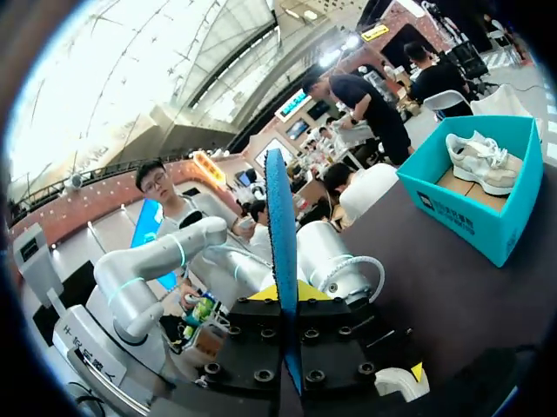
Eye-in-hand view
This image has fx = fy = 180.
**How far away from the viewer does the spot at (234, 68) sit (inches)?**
167 inches.

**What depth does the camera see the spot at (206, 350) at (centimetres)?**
137 centimetres.

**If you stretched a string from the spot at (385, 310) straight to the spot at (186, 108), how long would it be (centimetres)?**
638 centimetres.

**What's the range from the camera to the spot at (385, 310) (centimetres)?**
34 centimetres.

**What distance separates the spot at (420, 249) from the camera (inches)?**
15 inches.

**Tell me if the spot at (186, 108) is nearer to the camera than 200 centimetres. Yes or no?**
No.

